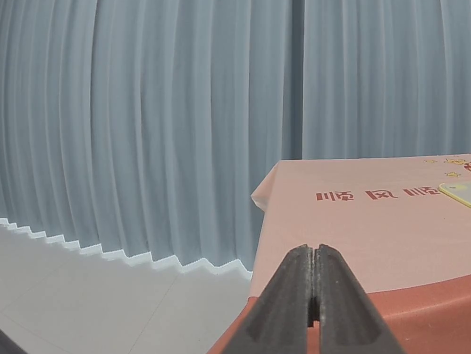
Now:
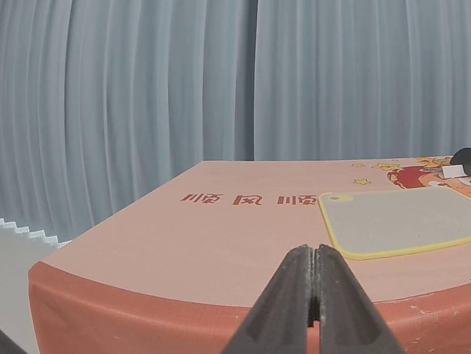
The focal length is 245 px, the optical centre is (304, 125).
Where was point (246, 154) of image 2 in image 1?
[292, 153]
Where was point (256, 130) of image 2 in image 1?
[304, 129]
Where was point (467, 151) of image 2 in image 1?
out of view
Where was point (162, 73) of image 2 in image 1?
[203, 71]
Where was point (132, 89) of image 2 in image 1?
[170, 87]
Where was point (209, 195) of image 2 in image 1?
[338, 193]
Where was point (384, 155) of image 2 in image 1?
[422, 153]
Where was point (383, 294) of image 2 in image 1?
out of view
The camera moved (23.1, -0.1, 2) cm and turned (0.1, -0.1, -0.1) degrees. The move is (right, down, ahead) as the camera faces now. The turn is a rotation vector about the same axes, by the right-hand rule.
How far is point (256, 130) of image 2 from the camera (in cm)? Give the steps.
In image 1: (304, 129)
Lens distortion: small
Without the rotation = (304, 129) rotated by (-0.1, 0.1, 0.1) degrees = (304, 129)
Shift in x = 304 - 256 = 48 px
Pixels from centre = 304 - 304 = 0 px
Depth = (focal length · move right - pixels from centre · move ahead) / shift = (245 · 23.1 - 0 · 2) / 48 = (5659.5 - 0) / 48 = 5659.5 / 48 = 117.9 cm
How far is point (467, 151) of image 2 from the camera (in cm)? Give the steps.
In image 1: out of view, so can't triangulate
Estimated depth ≈ 48.8 cm
